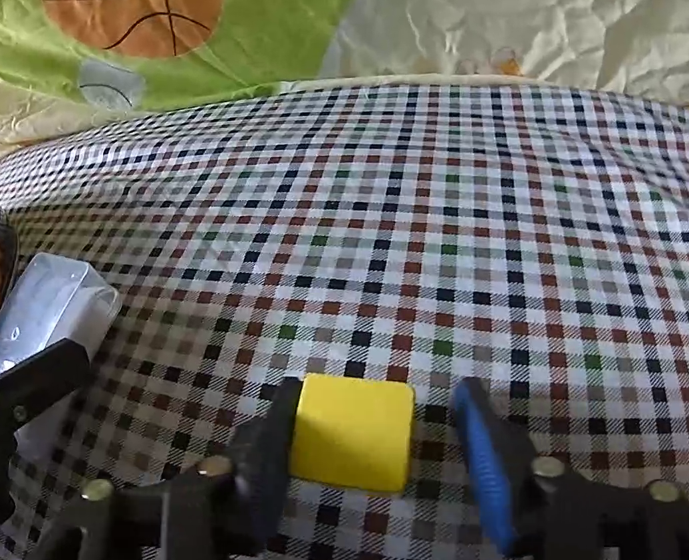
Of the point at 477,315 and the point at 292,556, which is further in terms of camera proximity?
the point at 477,315

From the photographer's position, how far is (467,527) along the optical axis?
0.321 feet

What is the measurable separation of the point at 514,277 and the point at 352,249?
0.224 ft

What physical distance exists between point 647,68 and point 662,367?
0.728 ft

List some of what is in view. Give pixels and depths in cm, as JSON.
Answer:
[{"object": "yellow block", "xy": [352, 433], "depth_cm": 9.7}, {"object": "box", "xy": [48, 304], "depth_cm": 13.3}]

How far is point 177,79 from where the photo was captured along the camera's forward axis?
28.0cm

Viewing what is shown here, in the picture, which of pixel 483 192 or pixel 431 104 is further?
pixel 431 104

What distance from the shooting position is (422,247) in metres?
0.169

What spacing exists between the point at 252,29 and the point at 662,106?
11.58 inches

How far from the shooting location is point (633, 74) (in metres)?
0.207

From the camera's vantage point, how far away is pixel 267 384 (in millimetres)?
137

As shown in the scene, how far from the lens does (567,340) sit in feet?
0.431

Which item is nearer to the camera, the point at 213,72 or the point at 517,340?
the point at 517,340

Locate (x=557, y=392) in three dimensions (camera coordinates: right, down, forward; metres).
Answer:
(0.070, 0.038, 0.119)

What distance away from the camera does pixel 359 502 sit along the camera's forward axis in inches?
4.24

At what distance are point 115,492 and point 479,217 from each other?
0.171 m

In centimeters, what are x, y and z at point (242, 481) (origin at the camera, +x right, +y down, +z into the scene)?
(-2.1, 4.1, 7.4)

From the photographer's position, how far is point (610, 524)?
0.183ft
